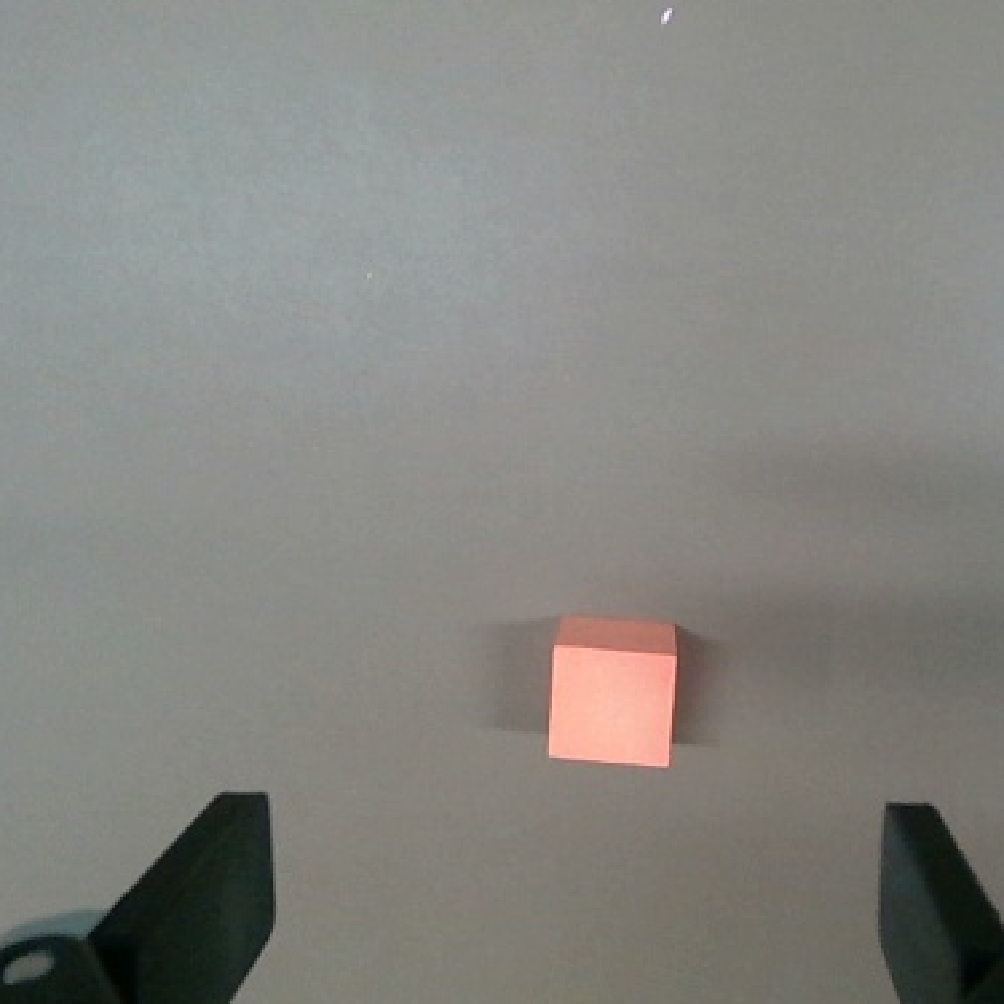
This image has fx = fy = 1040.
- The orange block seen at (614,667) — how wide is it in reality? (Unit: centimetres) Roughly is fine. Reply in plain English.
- The true width of the orange block seen at (614,667) is 6cm.
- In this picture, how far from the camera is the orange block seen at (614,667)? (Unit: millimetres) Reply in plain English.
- The orange block seen at (614,667) lies at roughly 524mm from the camera.
